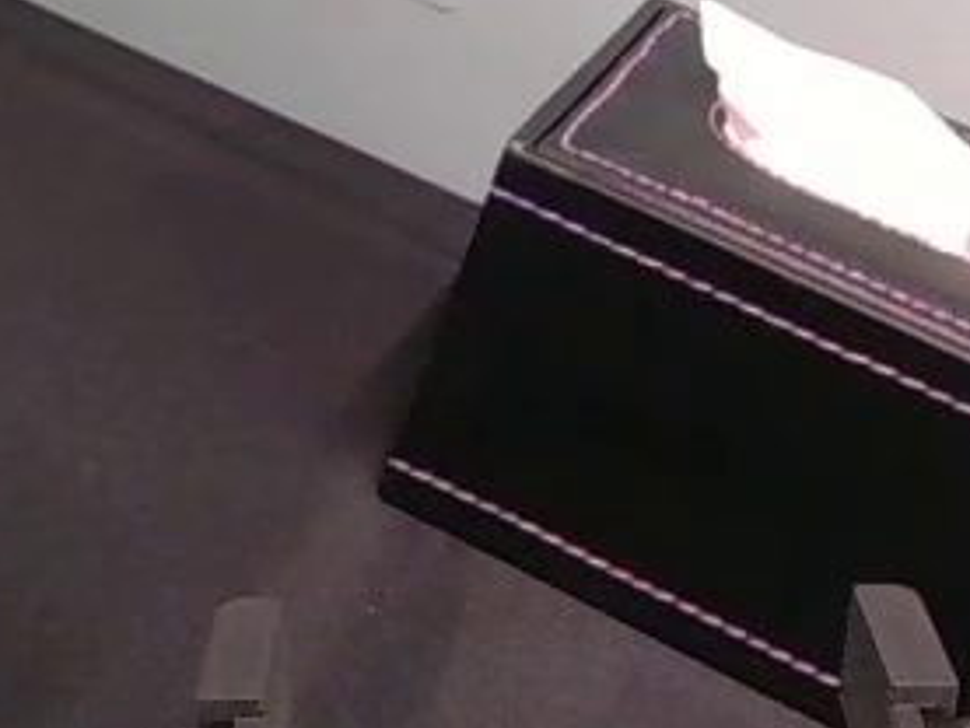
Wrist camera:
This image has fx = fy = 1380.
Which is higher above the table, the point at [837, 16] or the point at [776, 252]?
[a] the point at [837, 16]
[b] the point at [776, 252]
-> b
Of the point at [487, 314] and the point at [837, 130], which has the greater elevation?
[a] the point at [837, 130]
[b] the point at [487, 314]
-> a
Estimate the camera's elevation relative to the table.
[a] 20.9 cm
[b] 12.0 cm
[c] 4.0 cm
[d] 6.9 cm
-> a
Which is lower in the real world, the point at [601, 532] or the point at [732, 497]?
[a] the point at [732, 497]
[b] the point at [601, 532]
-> b
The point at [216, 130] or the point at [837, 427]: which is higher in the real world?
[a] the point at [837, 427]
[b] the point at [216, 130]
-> a
